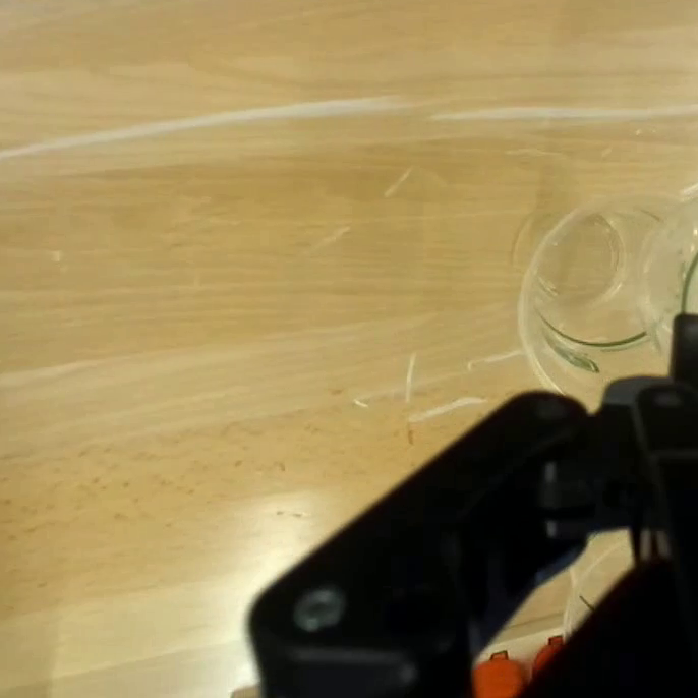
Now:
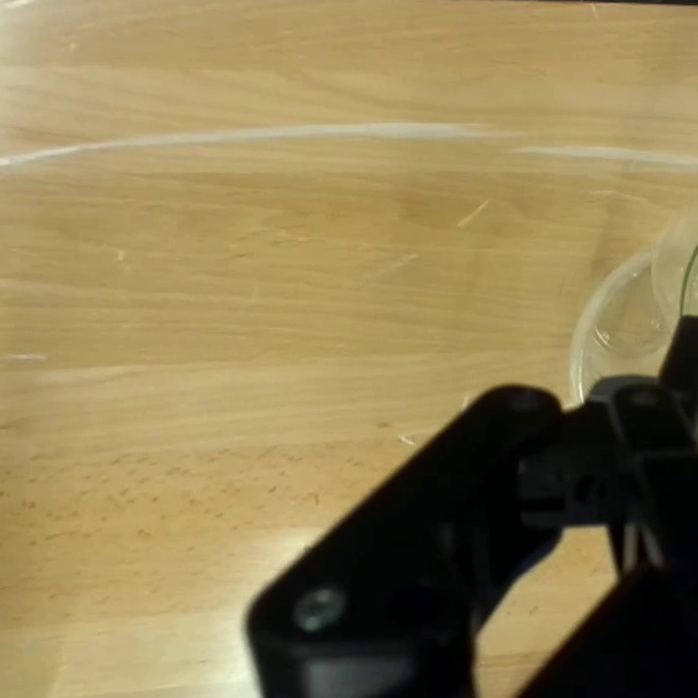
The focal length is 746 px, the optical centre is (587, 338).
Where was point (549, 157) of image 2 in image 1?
[465, 122]
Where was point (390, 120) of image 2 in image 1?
[305, 100]
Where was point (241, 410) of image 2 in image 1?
[198, 392]
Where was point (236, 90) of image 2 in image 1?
[148, 83]
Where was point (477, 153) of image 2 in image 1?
[395, 124]
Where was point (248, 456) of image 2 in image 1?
[211, 434]
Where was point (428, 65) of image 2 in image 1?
[336, 42]
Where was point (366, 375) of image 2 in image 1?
[315, 347]
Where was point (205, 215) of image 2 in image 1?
[135, 209]
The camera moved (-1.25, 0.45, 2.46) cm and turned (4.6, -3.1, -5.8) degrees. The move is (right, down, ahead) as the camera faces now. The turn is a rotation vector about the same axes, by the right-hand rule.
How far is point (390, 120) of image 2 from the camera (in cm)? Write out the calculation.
Same point in image 1: (305, 100)
Lens distortion: small
Without the rotation = (305, 100) rotated by (-4.6, 3.1, 5.8) degrees = (377, 144)
Shift in y = 144 - 120 = 24 px
Pixels from centre = 144 - 338 = -194 px
Depth = (focal length * move down - pixels from centre * move ahead) / shift = (746 * 0.45 - (-194) * 2.46) / 24 = (335.7 - (-477.24)) / 24 = 812.94 / 24 = 33.9 cm
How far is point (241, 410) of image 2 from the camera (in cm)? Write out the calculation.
Same point in image 1: (198, 392)
Lens distortion: small
Without the rotation = (198, 392) rotated by (-4.6, 3.1, 5.8) degrees = (239, 413)
Shift in y = 413 - 410 = 3 px, too small to triangulate
Depth by eye: about 35.0 cm
